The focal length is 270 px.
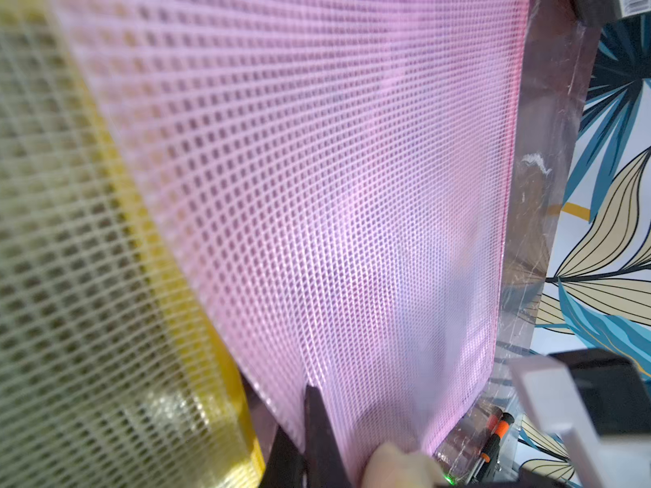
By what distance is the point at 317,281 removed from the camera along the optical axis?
97mm

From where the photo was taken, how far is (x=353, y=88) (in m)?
0.08

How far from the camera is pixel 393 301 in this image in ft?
0.44

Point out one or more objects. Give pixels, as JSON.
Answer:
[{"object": "pink mesh", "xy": [335, 189]}]

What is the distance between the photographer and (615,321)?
1.607 ft

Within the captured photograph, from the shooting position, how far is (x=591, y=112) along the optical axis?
0.45 metres

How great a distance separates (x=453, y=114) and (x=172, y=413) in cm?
15.8

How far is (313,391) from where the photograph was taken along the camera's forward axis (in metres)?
0.09

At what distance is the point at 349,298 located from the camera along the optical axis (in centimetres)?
11.2

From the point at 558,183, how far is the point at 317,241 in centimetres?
44.6

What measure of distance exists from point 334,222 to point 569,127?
0.43 m

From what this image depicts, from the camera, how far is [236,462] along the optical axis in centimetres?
8.7

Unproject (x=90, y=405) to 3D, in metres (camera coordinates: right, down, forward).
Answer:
(-0.053, 0.034, 0.057)

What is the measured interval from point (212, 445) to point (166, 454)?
0.01 metres

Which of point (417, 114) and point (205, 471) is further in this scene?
point (417, 114)

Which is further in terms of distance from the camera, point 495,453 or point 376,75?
point 495,453

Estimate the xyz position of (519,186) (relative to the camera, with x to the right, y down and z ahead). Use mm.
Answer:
(173, -49, 262)

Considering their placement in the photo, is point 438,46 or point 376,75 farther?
point 438,46
